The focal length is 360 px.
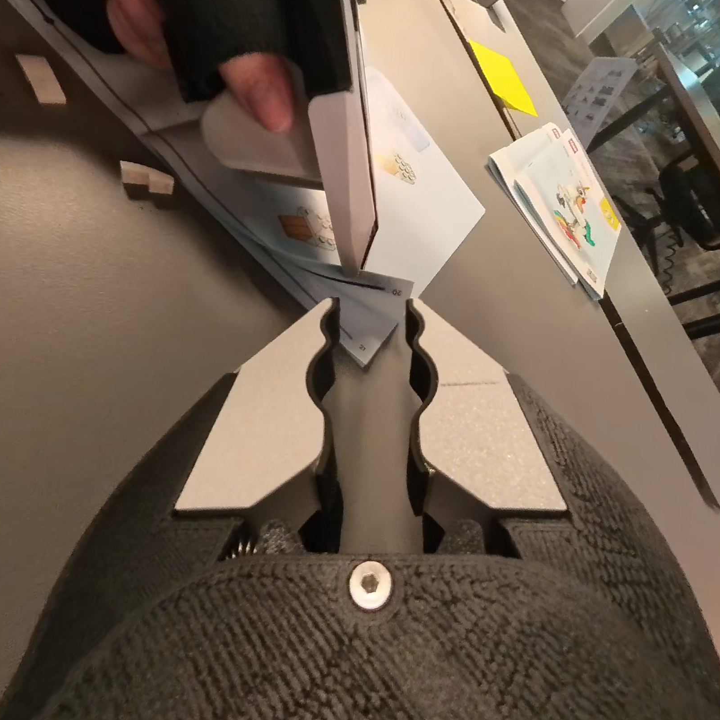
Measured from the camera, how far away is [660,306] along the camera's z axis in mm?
385

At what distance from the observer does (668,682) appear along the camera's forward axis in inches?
1.71

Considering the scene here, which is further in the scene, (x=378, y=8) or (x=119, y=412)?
(x=378, y=8)

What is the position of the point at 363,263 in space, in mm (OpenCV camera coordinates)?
(2, -41, 148)

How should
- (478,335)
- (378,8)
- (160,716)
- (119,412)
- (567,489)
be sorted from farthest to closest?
1. (378,8)
2. (478,335)
3. (119,412)
4. (567,489)
5. (160,716)

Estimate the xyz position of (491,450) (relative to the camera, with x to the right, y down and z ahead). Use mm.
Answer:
(27, 18, 75)

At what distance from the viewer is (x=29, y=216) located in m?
0.115

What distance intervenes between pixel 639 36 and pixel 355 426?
6.121 metres

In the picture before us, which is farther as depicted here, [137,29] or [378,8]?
[378,8]

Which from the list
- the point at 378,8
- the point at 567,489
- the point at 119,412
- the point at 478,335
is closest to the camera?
the point at 567,489

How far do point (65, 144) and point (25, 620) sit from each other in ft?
0.470

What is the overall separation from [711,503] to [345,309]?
363 mm

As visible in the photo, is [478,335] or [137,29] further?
[478,335]

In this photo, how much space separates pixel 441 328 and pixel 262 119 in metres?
0.090

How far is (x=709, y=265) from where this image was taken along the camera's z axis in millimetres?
3584

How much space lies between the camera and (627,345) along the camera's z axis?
0.313 meters

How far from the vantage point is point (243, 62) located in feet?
0.339

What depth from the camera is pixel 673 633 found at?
50 millimetres

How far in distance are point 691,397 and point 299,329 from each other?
1.399 ft

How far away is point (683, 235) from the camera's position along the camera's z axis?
3.394 m

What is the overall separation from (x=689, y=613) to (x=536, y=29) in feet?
14.770

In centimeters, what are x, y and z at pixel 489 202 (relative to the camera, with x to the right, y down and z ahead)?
(9.9, -12.1, 26.3)

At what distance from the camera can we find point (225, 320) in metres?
0.138
